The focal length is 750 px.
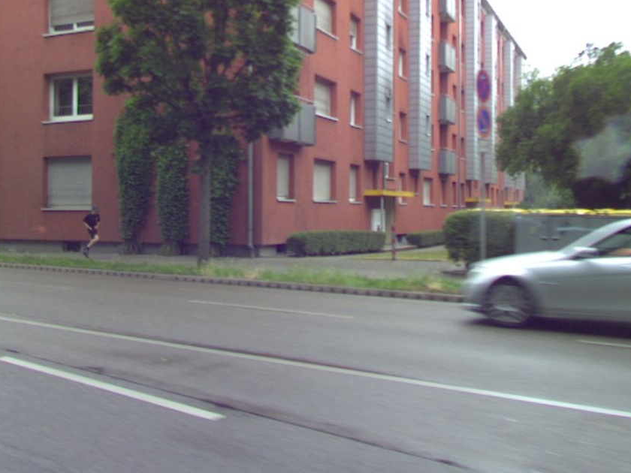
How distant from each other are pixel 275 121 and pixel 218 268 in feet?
11.5

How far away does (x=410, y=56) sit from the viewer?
33828 mm

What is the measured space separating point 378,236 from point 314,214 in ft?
11.7

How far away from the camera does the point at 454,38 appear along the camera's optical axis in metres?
43.1

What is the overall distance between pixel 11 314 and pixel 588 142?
65.1ft

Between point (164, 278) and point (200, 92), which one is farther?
point (200, 92)

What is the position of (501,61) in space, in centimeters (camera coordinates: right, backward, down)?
(1451, -5873, -1340)

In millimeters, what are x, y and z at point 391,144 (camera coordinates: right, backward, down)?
(3011, -29827, -3569)

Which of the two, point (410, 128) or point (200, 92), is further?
point (410, 128)

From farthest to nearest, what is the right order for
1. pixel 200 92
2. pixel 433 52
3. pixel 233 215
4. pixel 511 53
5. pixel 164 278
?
pixel 511 53 > pixel 433 52 > pixel 233 215 > pixel 200 92 > pixel 164 278

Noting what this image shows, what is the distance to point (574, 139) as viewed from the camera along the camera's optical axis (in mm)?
23206

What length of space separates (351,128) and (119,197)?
29.6 feet

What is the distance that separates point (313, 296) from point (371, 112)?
15678mm

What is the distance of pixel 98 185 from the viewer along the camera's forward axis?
22.8m

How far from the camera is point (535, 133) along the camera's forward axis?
24.8m

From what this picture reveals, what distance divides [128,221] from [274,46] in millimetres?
8949

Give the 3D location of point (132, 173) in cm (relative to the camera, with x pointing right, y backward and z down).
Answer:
(-544, -2199, -184)

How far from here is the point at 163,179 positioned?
21.6 metres

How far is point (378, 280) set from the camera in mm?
14108

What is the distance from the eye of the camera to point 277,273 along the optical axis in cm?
1539

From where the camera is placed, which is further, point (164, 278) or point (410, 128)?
point (410, 128)

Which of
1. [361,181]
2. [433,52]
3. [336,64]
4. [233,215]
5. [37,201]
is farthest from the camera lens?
[433,52]

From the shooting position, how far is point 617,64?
26110 millimetres
